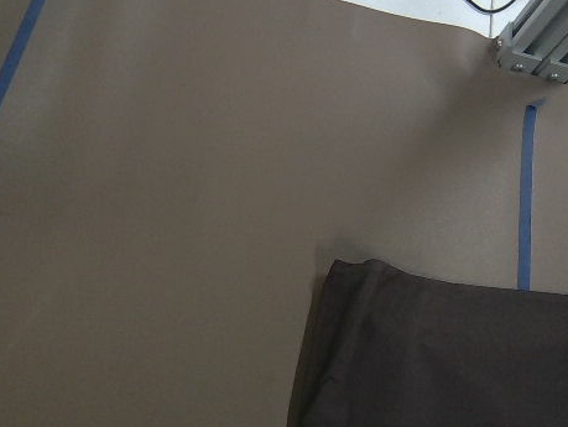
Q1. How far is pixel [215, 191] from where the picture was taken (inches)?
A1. Its depth is about 16.2 in.

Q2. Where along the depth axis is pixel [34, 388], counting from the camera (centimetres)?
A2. The depth is 35.6 cm.

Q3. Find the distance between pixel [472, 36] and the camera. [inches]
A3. The camera is 19.1 in from pixel [472, 36].

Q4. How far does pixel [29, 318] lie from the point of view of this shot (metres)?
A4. Approximately 0.369 m.

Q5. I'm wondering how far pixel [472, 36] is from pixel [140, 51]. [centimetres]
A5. roughly 27.5 cm

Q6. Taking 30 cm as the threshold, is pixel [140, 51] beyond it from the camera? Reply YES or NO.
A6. YES.

